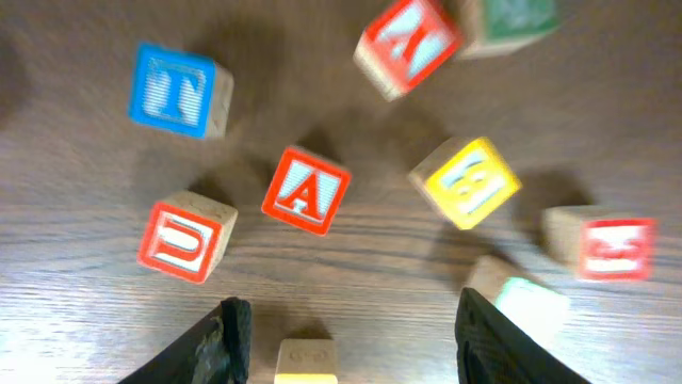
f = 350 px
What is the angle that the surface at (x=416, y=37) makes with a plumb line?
88°
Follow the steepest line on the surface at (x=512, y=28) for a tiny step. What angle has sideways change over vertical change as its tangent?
79°
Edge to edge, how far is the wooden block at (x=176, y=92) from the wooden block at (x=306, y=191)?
31 mm
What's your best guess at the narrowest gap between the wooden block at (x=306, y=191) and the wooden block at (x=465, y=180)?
32 mm
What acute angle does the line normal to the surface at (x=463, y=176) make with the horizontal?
88°
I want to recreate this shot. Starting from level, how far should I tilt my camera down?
80°
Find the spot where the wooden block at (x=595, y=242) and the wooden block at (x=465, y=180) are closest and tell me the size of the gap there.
37 mm
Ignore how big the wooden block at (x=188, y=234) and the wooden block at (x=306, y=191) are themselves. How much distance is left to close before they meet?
18 mm
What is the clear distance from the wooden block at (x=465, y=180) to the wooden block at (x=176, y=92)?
90 mm
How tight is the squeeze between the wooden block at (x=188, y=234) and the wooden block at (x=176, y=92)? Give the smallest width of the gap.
28 mm
